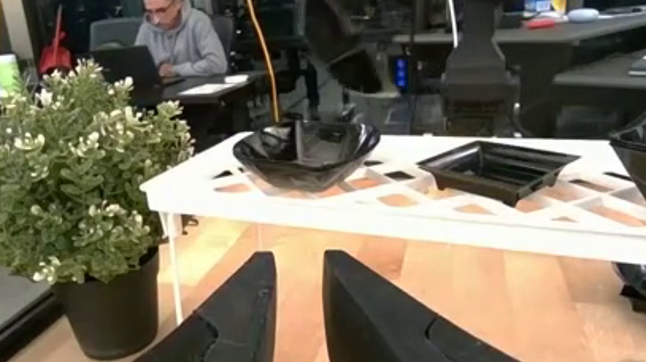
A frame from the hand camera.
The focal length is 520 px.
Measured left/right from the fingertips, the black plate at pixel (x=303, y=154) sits 1.8 cm right.
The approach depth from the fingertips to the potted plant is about 18.9 cm.
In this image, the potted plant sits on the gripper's left.
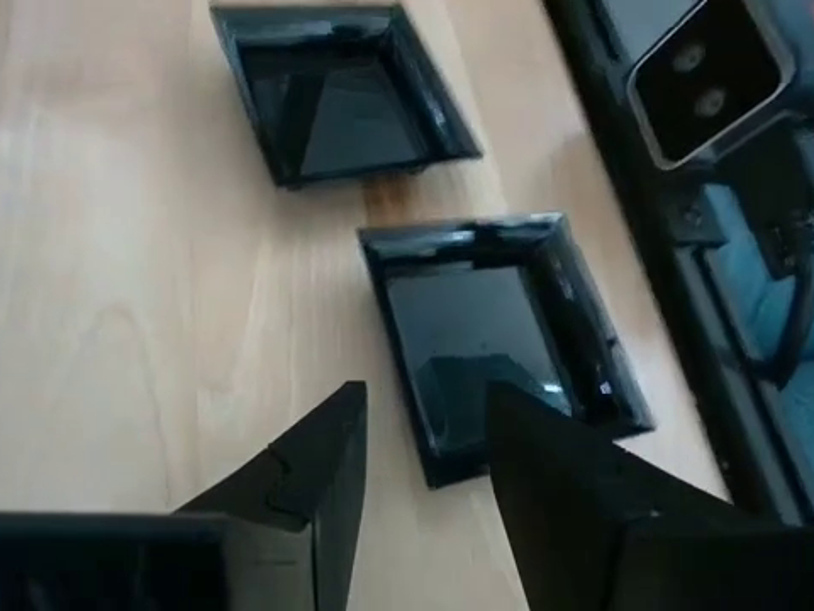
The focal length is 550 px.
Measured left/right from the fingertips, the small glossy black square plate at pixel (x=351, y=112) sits 1.3 cm left.
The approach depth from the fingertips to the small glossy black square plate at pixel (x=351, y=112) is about 7.6 cm.
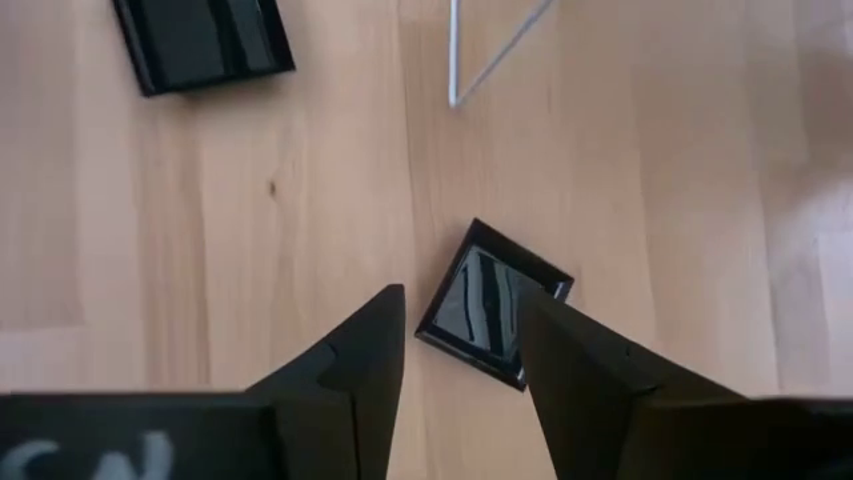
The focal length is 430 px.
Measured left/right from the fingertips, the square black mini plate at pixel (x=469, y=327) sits 1.0 cm right.
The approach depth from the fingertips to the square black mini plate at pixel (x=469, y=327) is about 8.5 cm.
